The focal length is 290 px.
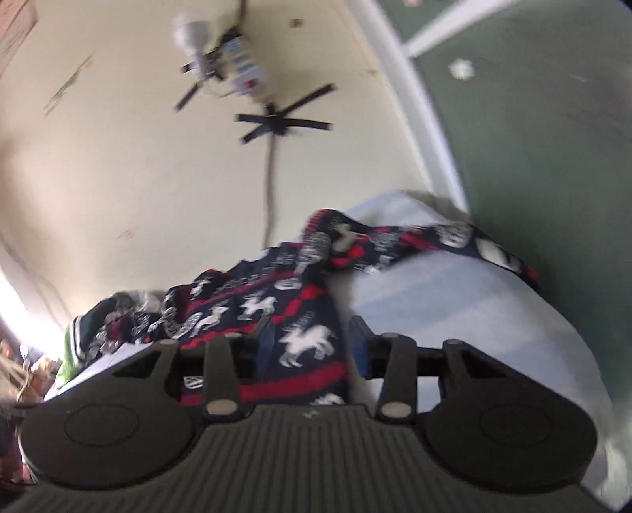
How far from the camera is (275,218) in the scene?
646 millimetres

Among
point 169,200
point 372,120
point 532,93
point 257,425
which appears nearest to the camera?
point 257,425

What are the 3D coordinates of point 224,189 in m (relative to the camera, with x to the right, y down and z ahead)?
(-0.209, -0.158, 0.639)

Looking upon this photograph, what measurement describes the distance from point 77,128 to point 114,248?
0.412 meters

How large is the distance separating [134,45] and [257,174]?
510 millimetres

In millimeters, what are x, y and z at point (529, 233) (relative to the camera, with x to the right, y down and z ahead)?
(275, -34, 311)

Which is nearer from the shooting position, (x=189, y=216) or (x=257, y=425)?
(x=257, y=425)

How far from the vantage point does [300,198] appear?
61.7cm

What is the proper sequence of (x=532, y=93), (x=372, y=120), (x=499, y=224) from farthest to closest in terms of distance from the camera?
(x=372, y=120) → (x=499, y=224) → (x=532, y=93)

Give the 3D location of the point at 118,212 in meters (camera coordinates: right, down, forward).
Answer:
(-0.580, -0.137, 0.722)

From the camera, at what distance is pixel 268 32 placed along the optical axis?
47.8 centimetres

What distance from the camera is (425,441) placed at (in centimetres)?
4.8

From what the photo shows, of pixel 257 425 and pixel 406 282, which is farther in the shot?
pixel 406 282

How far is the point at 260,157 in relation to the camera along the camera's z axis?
59.5 cm

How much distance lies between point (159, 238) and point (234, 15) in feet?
1.957

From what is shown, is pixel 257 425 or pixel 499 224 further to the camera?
pixel 499 224

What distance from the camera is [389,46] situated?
0.401 m

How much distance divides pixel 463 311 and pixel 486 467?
166 mm

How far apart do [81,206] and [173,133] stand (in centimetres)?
47.1

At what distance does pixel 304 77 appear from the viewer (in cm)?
51.0

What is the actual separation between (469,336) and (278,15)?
65.0cm

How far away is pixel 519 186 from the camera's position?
29.2 cm

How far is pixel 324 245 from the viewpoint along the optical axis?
381 mm
